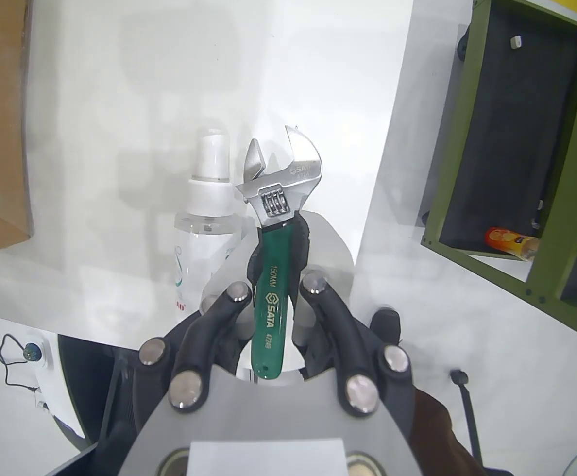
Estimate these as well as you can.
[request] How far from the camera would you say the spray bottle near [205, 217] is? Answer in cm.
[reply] 12.9 centimetres from the camera.
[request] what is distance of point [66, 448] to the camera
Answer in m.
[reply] 1.107 metres from the camera.
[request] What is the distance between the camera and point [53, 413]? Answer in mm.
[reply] Maybe 588 millimetres.
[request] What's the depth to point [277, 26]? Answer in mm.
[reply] 126 millimetres, roughly.
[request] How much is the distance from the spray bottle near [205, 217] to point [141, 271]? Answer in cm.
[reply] I get 8.3 centimetres.
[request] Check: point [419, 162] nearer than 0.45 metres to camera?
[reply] no
